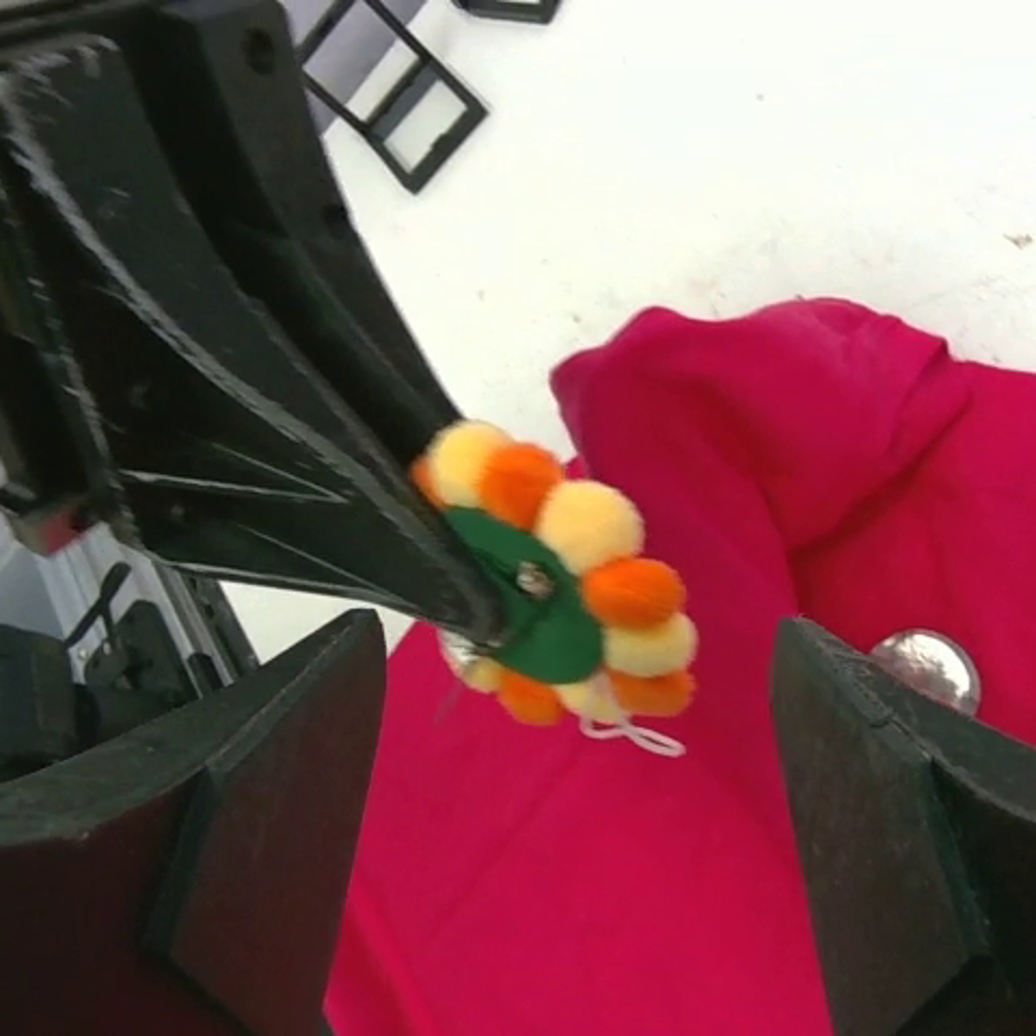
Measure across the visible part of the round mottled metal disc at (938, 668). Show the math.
Physical span ≈ 3.8 cm
Opposite edges: (887, 639), (980, 692)
Span in the image = √((980 - 887)² + (692 - 639)²) = 107 px
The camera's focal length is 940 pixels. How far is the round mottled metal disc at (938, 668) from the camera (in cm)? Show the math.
Depth = focal length · physical span / span in the image = 940 · 3.8 / 107 = 33.4 cm
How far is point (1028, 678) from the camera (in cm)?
33.8
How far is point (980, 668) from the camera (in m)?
0.35
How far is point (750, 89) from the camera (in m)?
0.47
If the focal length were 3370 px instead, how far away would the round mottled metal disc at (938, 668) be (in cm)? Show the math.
Depth = focal length · physical span / span in the image = 3370 · 3.8 / 107 = 119.7 cm
